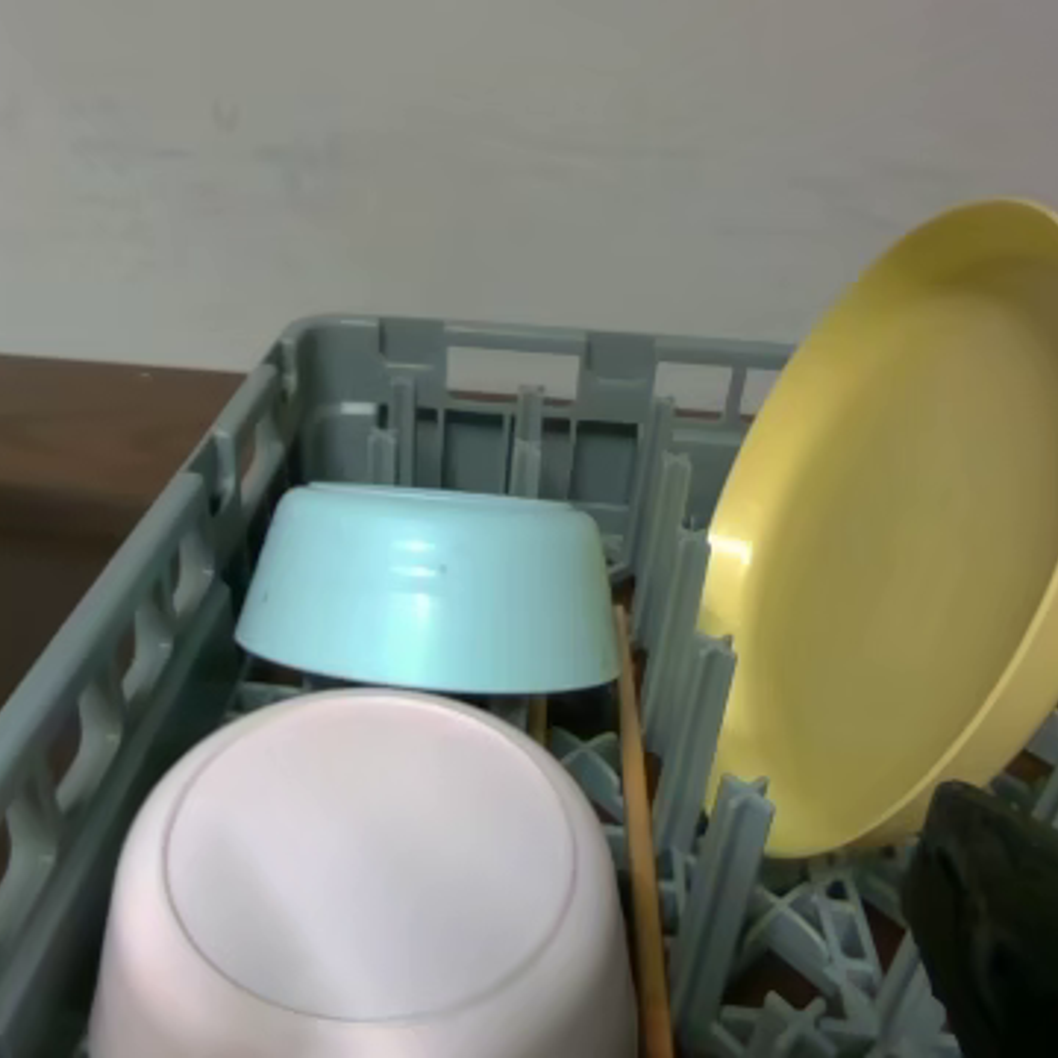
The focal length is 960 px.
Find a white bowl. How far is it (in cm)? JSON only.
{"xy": [365, 906], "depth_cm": 17.4}
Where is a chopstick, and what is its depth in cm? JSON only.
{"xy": [648, 915], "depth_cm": 26.1}
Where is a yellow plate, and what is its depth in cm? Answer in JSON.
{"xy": [936, 495], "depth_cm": 26.5}
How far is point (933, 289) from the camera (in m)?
0.282
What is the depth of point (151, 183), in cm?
58.4
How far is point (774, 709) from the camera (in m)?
0.310
